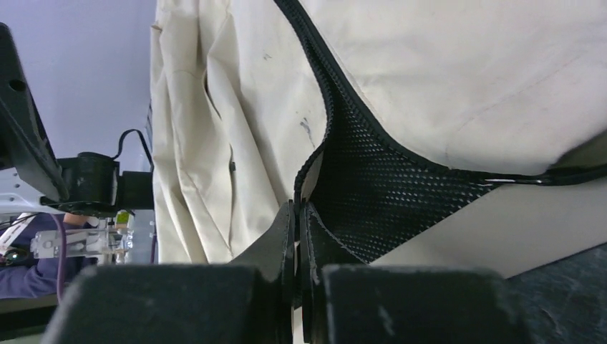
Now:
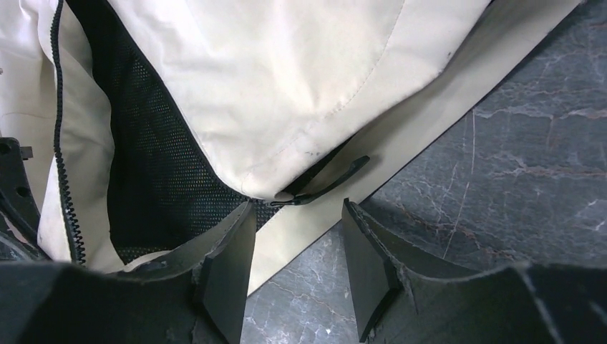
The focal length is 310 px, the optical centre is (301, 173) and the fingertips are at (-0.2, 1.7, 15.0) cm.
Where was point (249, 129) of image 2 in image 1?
[449, 61]
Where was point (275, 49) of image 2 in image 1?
out of view
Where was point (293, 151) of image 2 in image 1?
[588, 73]
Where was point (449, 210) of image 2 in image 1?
out of view
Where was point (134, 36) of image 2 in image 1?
out of view
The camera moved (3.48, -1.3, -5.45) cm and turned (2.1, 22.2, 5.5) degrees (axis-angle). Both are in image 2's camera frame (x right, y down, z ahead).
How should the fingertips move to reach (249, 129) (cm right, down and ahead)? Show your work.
In image 1: (449, 61)
Lens distortion: small
Without the rotation = (449, 61) rotated by (-2.1, -22.2, -5.5) degrees = (309, 76)
Disparity in x = 309 - 249 = 60 px
Pixels from centre = 309 - 301 = 8 px
Depth = (focal length * move right - pixels from centre * move ahead) / disparity = (310 * 3.48 - 8 * (-5.45)) / 60 = (1078.8 - (-43.6)) / 60 = 1122.4 / 60 = 18.7 cm
Right of the camera = (x - centre x) * depth / focal length = (249 - 301) * 18.7 / 310 = -3.1 cm
Down from the camera = (y - centre y) * depth / focal length = (129 - 173) * 18.7 / 310 = -2.7 cm
Offset = (right, down, depth) - fingertips = (-3.1, -2.7, 18.7) - (-0.2, 1.7, 15.0) = (-2.9, -4.4, 3.7) cm
Is that point where the fingertips would close? no
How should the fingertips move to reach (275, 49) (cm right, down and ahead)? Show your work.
In image 1: out of view, so can't triangulate
Estimated depth: about 16.5 cm
Right of the camera = (x - centre x) * depth / focal length = (275 - 301) * 16.5 / 310 = -1.4 cm
Down from the camera = (y - centre y) * depth / focal length = (49 - 173) * 16.5 / 310 = -6.6 cm
Offset = (right, down, depth) - fingertips = (-1.4, -6.6, 16.5) - (-0.2, 1.7, 15.0) = (-1.2, -8.3, 1.5) cm
Is that point where the fingertips would close? no
